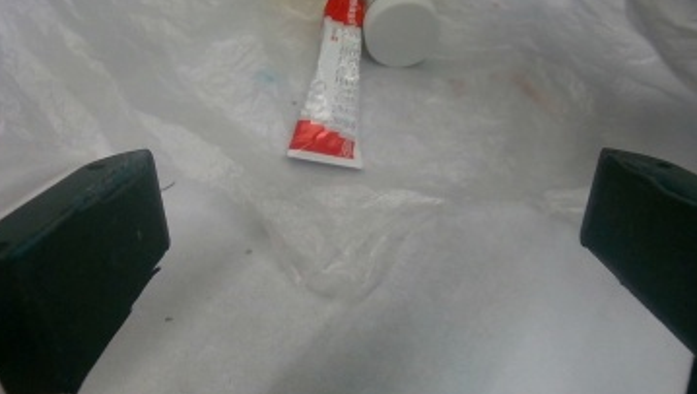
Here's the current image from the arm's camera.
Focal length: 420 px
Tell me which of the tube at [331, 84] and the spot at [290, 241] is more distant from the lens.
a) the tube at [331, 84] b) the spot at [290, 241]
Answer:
a)
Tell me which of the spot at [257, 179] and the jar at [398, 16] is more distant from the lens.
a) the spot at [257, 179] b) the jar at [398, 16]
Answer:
b)
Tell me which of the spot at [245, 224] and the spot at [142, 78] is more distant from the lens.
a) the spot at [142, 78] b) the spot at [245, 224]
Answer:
a)
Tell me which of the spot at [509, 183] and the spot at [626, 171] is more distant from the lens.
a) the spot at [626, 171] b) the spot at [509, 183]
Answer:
b)
